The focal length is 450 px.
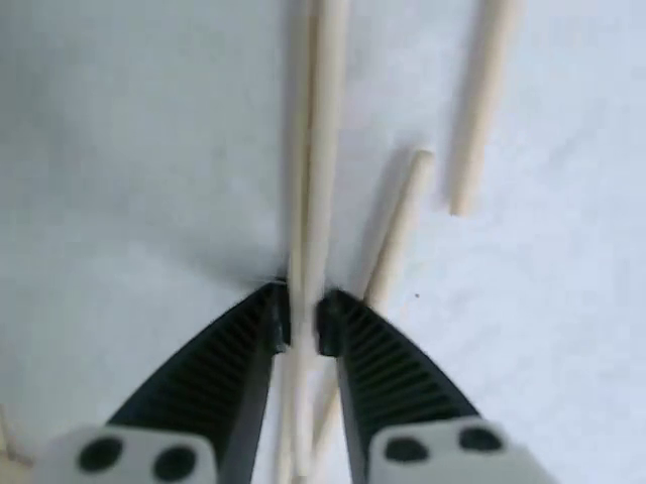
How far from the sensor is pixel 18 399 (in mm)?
149

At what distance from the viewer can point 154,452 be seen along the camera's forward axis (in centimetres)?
7.3

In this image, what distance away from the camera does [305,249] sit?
4.71 inches

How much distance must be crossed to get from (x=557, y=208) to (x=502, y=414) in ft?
0.231

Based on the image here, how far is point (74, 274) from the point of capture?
12.6 centimetres

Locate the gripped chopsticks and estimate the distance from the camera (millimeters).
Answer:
(325, 152), 106 millimeters

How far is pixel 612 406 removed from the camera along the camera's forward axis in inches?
5.55

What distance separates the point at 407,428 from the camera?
81 millimetres

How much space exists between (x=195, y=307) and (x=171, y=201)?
0.033 m

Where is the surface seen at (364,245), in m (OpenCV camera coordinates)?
(0.008, 0.001, 0.118)

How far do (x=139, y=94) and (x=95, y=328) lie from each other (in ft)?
0.236

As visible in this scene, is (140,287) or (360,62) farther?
(140,287)

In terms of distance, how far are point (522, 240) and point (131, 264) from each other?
103 mm

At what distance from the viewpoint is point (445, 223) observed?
11.4 cm

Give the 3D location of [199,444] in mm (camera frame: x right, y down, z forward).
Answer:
(-22, 33, 76)

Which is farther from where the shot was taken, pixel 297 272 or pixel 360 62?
pixel 297 272

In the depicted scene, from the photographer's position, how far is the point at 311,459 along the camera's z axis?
155mm
